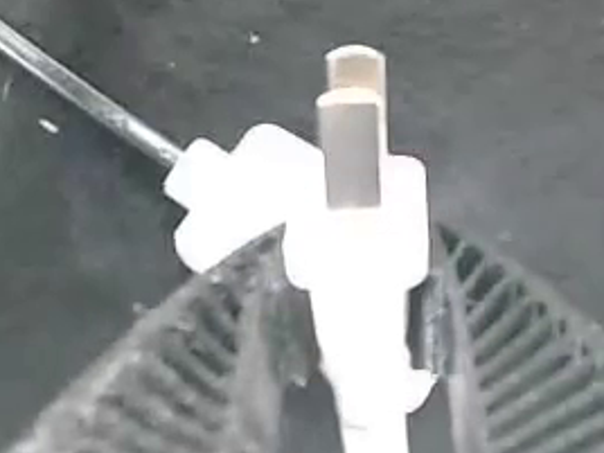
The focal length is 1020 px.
Seen from the camera, the surface at (41, 242) lies at a depth of 0.188 m.
Looking through the camera, the surface at (136, 145) is about 0.190 m away.
With the surface at (427, 289) set to zero depth, the surface at (86, 343) sits at 0.066 m.
The 3D distance between the surface at (7, 440) and the surface at (273, 14) comes to 0.087 m.
The surface at (420, 118) appears at a camera distance of 0.195 m.
